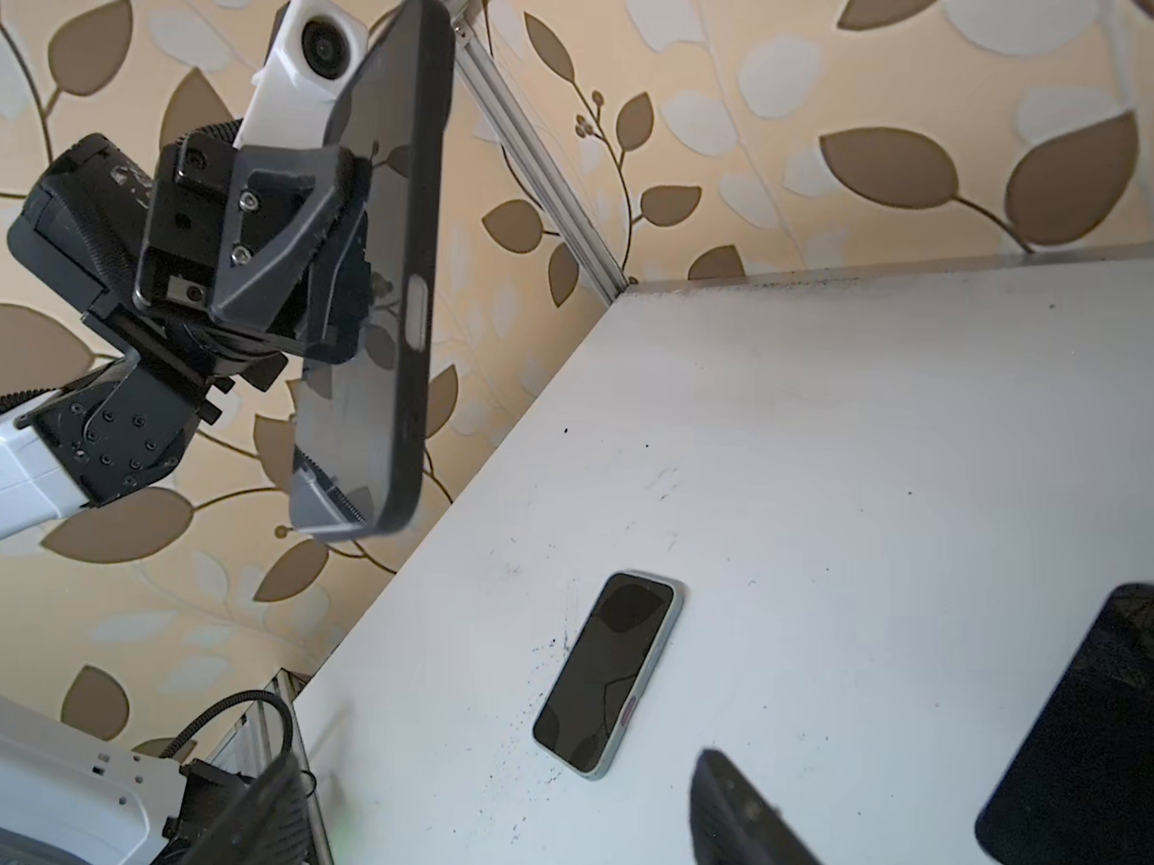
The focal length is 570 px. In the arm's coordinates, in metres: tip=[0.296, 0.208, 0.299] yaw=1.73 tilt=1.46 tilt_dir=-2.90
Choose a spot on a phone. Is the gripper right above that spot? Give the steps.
Phone: at (587, 711)
Where the gripper would land: below the picture
Gap right in the picture ≈ -0.115 m
Gap up in the picture ≈ 0.205 m
Picture right, in the arm's axes = (cos(yaw), sin(yaw)) = (cos(1.73), sin(1.73)) = (-0.159, 0.987)
Picture up, in the arm's axes = (-sin(yaw), cos(yaw)) = (-0.987, -0.159)
Move = gap right × picture right + gap up × picture up = -0.115 × (-0.159, 0.987) + 0.205 × (-0.987, -0.159) = (-0.184, -0.146) m
Goal = tip + move = (0.296, 0.208) + (-0.184, -0.146) = (0.112, 0.062) m
Distance to move = √((-0.184)² + (-0.146)²) = 0.235 m
Lined up (within 0.02 m)? 0.235 ≥ 0.02, so no
